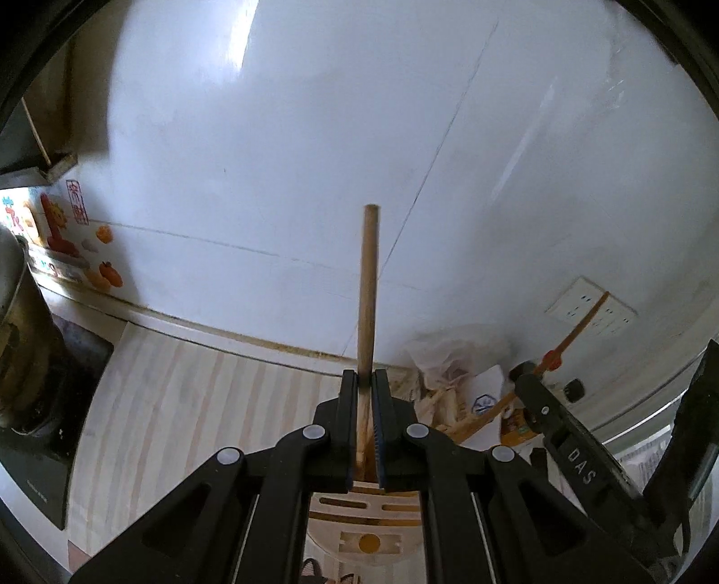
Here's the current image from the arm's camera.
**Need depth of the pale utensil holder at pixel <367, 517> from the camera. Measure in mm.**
172

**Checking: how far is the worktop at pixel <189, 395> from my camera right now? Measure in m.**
0.365

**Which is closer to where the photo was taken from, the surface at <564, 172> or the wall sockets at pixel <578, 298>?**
surface at <564, 172>

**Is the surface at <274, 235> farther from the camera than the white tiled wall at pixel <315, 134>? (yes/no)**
Yes.

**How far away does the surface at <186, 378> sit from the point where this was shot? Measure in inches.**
15.1

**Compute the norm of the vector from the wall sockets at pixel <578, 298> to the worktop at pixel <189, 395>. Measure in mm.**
631

